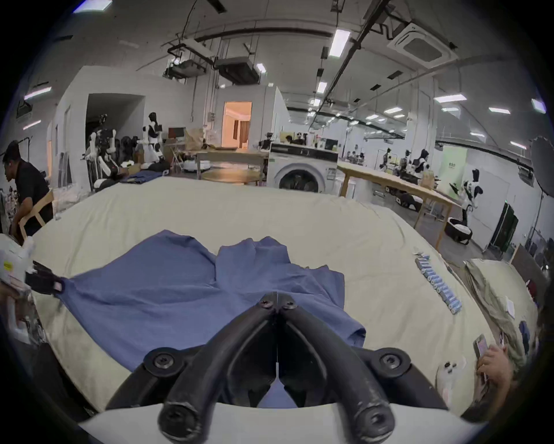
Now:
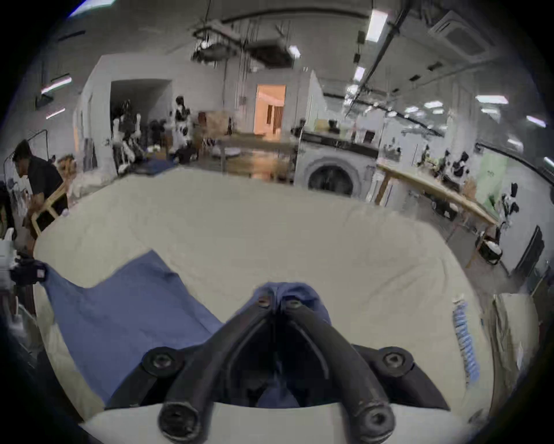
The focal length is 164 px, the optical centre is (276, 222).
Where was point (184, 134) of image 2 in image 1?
[157, 150]
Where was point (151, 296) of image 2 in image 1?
[173, 260]
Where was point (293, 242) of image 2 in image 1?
[276, 221]
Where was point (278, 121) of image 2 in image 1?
[244, 135]
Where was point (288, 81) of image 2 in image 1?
[254, 97]
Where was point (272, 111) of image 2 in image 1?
[239, 126]
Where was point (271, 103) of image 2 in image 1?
[238, 118]
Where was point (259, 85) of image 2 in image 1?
[227, 102]
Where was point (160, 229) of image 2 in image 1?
[164, 220]
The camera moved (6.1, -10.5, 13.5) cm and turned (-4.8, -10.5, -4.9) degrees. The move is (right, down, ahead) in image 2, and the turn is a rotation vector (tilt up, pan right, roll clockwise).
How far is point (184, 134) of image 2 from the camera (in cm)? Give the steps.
Match in image 1: (157, 150)
Lens distortion: too large to triangulate
Depth ≈ 300.1 cm
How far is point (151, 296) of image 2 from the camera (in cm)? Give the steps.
Match in image 1: (173, 260)
Lens distortion: too large to triangulate
Depth ≈ 24.0 cm
